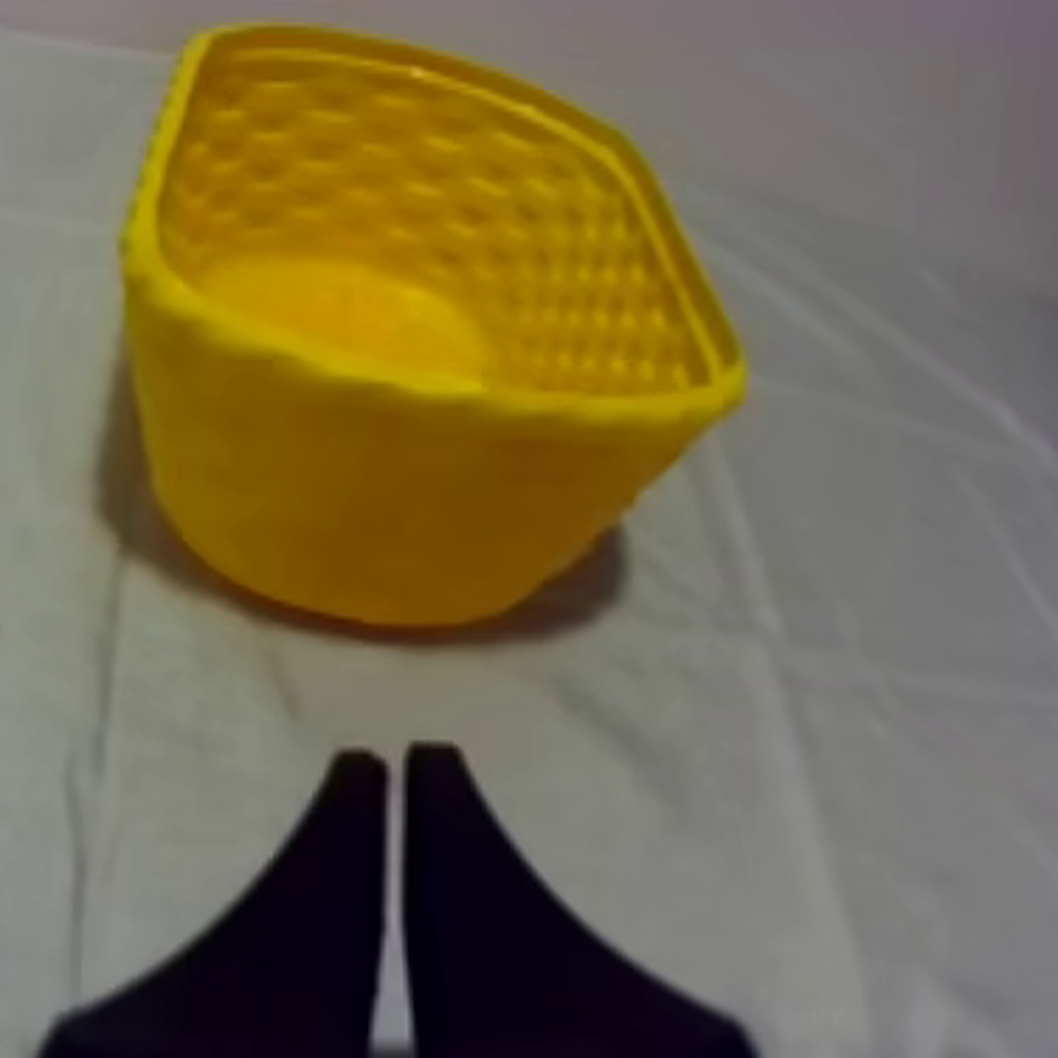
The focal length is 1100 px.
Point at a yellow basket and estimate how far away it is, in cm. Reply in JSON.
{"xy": [476, 434], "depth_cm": 26.2}
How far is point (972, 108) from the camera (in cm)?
62.1
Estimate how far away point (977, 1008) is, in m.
0.297
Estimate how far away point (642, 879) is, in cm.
30.2
